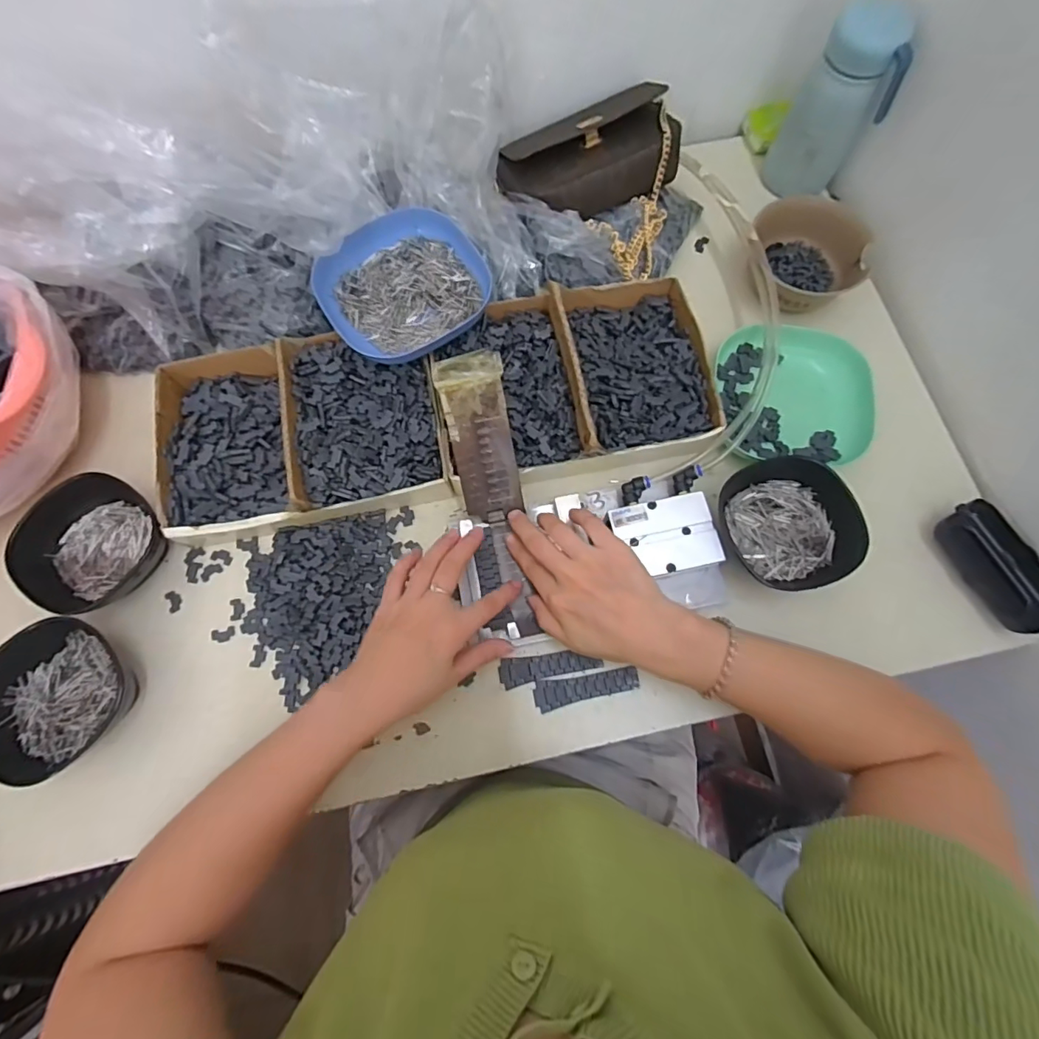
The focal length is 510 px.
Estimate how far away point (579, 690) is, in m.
0.414
